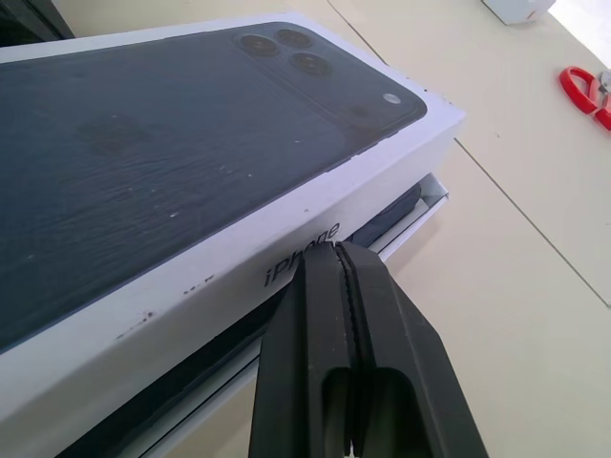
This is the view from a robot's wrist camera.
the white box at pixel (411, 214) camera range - 16.1 cm
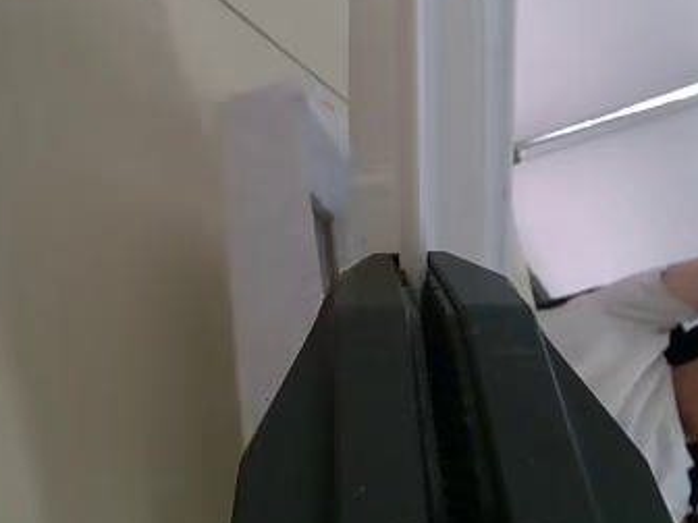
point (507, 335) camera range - 7.5 cm
